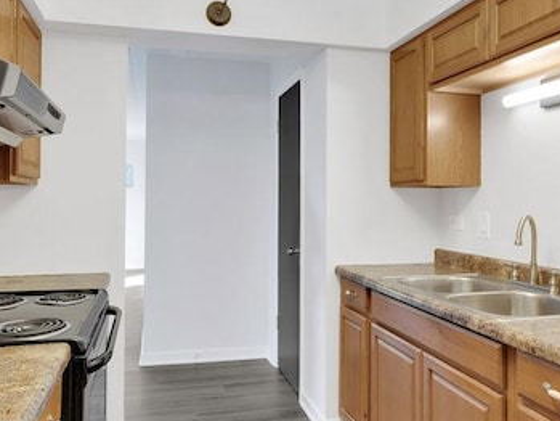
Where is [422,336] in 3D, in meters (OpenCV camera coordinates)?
(0.56, 0.49, 2.04)

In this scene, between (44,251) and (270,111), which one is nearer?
(44,251)

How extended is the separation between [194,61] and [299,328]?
2174 millimetres

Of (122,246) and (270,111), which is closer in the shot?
(122,246)

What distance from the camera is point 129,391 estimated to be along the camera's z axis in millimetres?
3429

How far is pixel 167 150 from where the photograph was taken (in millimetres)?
3964

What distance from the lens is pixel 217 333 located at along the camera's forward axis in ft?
13.5

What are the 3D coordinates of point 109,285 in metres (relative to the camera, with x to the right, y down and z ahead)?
(-0.88, 0.38, 2.65)

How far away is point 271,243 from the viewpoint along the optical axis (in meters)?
4.09

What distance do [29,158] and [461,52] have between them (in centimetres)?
203

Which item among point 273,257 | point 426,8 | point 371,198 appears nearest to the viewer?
point 426,8

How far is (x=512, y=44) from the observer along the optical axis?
1.99 m

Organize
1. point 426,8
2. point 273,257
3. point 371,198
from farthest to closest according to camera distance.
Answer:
point 273,257 → point 371,198 → point 426,8

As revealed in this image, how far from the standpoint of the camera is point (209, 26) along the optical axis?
2.62m

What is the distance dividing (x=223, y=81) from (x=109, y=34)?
1471 millimetres

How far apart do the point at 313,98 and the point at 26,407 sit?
2.48 metres

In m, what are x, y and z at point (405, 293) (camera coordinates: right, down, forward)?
(0.51, 0.33, 2.11)

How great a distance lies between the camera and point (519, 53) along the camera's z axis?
1992mm

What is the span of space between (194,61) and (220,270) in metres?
1.67

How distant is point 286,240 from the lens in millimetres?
3678

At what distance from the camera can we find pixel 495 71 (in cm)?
225

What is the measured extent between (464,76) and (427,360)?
127 cm

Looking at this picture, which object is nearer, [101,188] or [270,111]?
[101,188]
